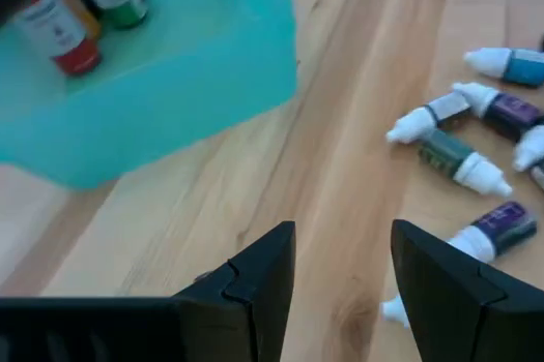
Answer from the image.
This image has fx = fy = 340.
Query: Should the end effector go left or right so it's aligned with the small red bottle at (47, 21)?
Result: left
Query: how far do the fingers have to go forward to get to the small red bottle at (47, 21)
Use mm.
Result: 167 millimeters
